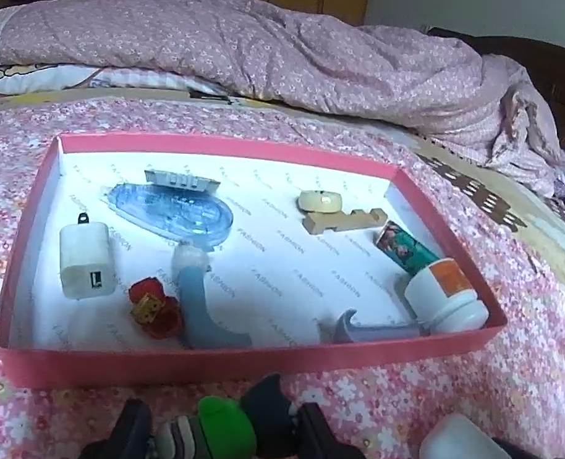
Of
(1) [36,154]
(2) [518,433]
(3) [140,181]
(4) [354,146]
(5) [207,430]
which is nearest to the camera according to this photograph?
(5) [207,430]

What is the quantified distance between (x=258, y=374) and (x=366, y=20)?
128.87 inches

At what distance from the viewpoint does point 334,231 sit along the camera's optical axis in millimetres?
275

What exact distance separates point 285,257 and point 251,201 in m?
0.057

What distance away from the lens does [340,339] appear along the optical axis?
177 millimetres

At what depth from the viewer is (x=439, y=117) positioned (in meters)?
0.781

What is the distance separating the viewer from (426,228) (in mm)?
299

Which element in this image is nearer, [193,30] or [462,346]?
[462,346]

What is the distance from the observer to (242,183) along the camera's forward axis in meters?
0.290

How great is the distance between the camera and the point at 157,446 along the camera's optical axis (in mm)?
94

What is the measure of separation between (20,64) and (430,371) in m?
0.796

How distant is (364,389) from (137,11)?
2.575ft

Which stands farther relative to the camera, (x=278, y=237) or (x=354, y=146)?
(x=354, y=146)

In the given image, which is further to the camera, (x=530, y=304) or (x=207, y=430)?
(x=530, y=304)

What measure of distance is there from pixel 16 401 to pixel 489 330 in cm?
25.8

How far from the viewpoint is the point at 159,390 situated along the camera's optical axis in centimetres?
14.4

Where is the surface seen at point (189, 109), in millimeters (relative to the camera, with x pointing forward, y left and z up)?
(507, 123, 173)

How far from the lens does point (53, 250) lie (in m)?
0.184

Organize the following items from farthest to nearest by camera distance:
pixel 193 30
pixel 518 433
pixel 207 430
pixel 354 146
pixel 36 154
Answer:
1. pixel 193 30
2. pixel 354 146
3. pixel 36 154
4. pixel 518 433
5. pixel 207 430

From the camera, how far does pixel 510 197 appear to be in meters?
0.694

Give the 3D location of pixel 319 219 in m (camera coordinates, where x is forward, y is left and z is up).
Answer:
(0.263, -0.025, 0.007)

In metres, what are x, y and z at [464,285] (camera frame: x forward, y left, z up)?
(0.208, -0.110, -0.028)

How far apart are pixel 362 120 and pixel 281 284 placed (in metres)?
0.679
